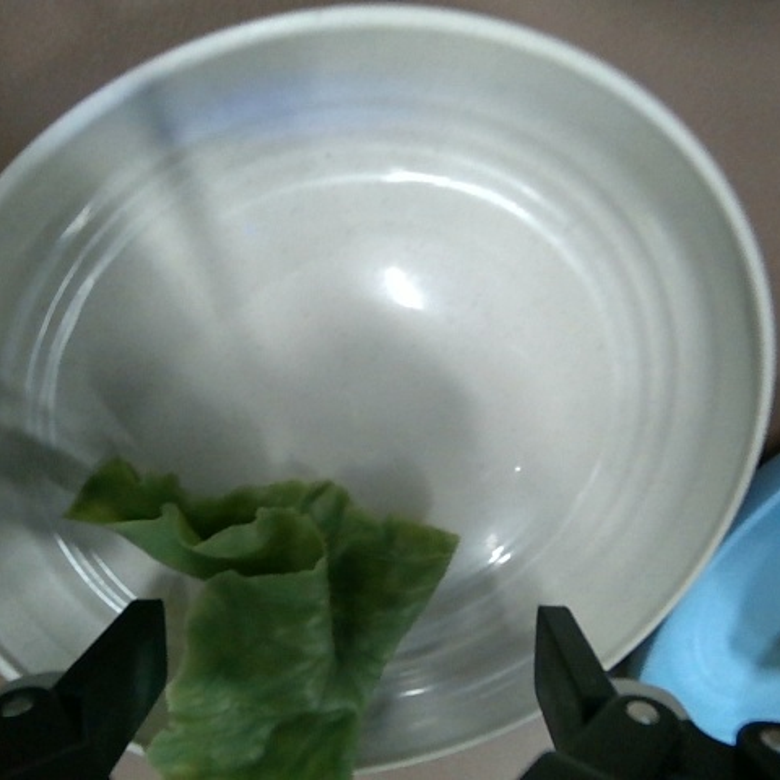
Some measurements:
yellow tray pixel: Yellow tray not visible.
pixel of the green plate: Not in the image.
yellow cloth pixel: Not found.
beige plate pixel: 356,244
